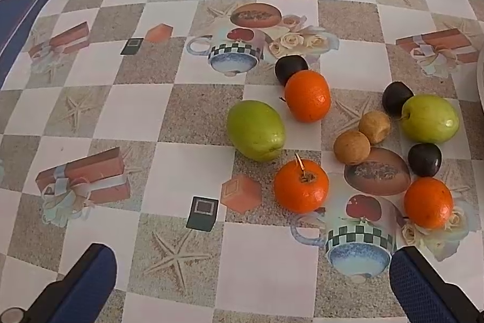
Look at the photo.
<question>Which side edge of the image is the green fruit at column 254, row 126 not nearer to than the tangerine at column 427, row 201, right or left?</question>
<answer>right</answer>
<question>Suppose the tangerine at column 427, row 201 gets packed so it sits right over the green fruit at column 254, row 126. In the photo, does the tangerine at column 427, row 201 move left or right?</question>
<answer>left</answer>
